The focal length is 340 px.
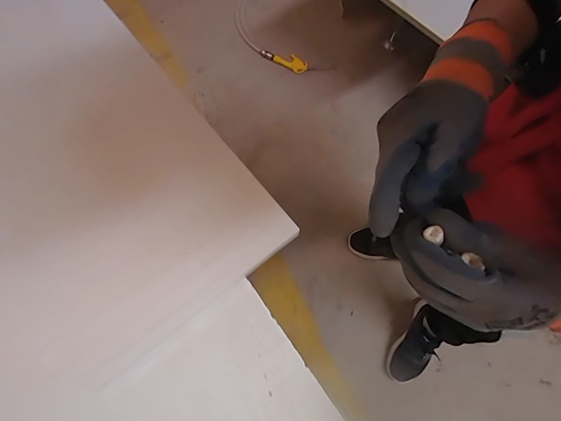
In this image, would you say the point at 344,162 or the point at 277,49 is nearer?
the point at 344,162

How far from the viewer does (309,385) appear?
11.17 inches

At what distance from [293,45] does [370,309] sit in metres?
1.050

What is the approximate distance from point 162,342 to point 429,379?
920mm

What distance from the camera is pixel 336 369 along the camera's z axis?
37.75 inches

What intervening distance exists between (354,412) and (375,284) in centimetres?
35.7

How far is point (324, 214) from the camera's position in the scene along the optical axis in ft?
3.664

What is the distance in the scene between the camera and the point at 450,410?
36.82 inches

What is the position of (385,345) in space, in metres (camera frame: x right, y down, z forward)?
(0.305, 0.391, 0.991)

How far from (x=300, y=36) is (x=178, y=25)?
49.8 cm

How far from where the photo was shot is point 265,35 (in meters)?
1.389

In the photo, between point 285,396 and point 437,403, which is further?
point 437,403

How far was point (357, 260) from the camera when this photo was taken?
1069mm

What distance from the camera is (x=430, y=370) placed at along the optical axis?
3.198ft

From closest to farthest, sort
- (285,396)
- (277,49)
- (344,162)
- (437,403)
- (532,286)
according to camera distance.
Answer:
(532,286), (285,396), (437,403), (344,162), (277,49)

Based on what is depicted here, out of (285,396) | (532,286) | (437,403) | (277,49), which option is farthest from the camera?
(277,49)

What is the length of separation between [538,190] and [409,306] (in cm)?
67.8

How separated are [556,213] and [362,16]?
4.113 feet

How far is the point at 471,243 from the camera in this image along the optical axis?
232mm

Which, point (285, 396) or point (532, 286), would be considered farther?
point (285, 396)

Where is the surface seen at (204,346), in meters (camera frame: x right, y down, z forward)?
(-0.065, 0.117, 0.293)

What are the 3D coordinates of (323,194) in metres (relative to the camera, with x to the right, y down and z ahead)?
(0.145, -0.054, 1.156)

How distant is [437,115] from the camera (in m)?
0.254
